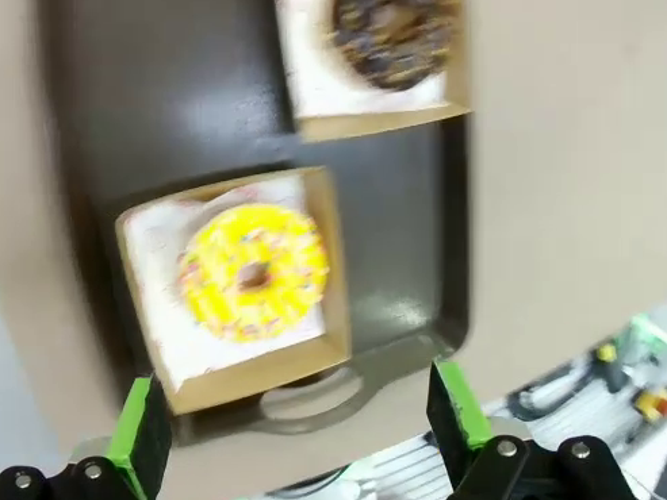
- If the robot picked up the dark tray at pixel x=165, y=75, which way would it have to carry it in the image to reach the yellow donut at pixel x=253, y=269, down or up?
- Down
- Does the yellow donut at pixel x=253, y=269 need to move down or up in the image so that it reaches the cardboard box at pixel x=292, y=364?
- Down
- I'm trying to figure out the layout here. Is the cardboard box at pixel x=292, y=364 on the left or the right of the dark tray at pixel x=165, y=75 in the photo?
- Right
